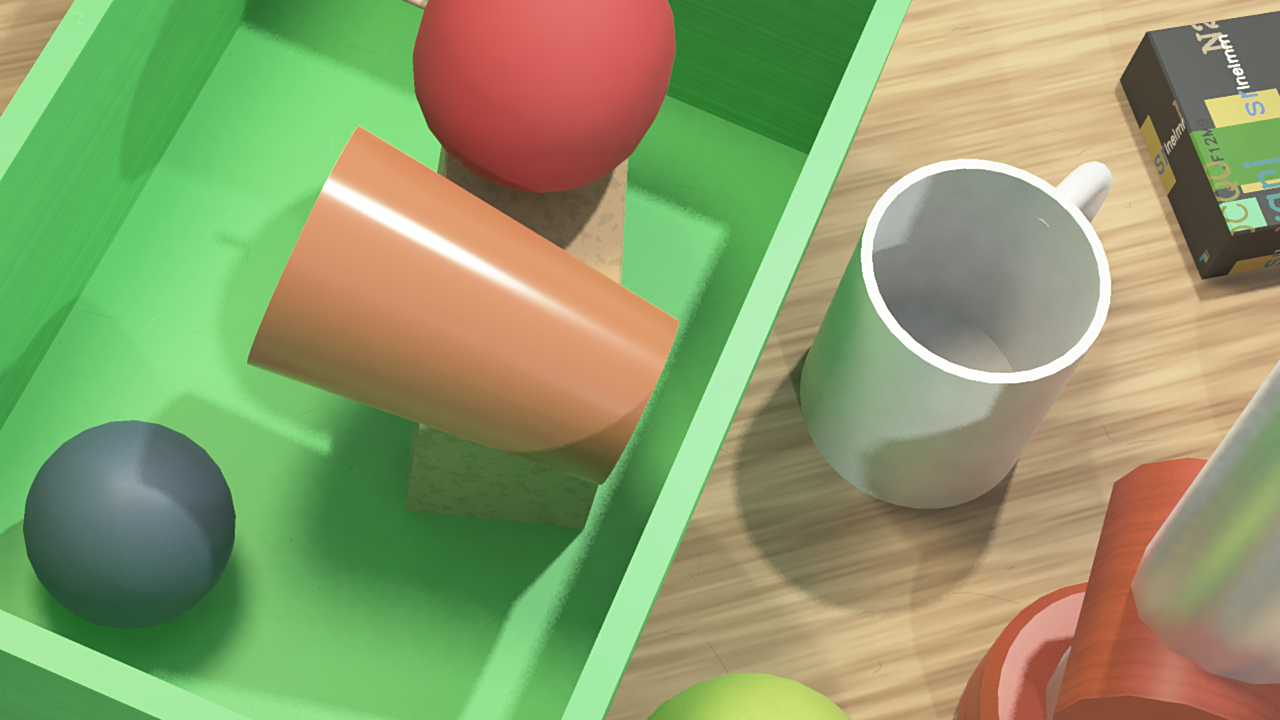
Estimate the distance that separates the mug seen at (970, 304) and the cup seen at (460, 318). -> 20.9 centimeters
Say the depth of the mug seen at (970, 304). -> 81.9 centimeters
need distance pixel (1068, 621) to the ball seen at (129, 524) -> 26.2 centimeters
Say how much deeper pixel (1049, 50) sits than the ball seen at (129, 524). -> 18.7 centimeters
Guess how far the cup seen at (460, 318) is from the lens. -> 67.1 centimeters
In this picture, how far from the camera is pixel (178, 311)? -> 78.8 centimeters
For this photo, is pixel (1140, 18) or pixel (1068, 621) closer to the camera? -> Pixel (1068, 621)
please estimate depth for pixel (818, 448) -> 80.2 centimeters
